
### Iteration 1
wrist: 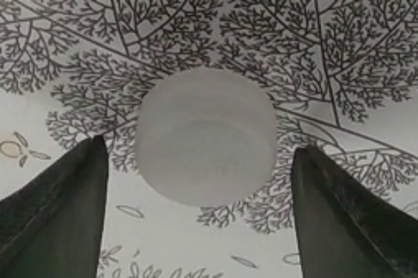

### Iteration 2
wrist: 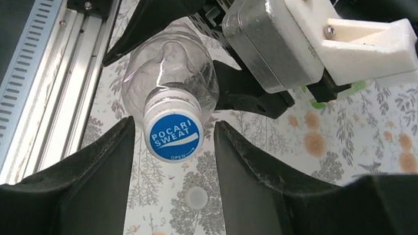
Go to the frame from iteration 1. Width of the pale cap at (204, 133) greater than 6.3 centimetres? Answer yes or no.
no
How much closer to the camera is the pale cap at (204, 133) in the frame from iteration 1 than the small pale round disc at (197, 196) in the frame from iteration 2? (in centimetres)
31.0
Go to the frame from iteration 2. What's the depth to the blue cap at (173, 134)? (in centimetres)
14.4
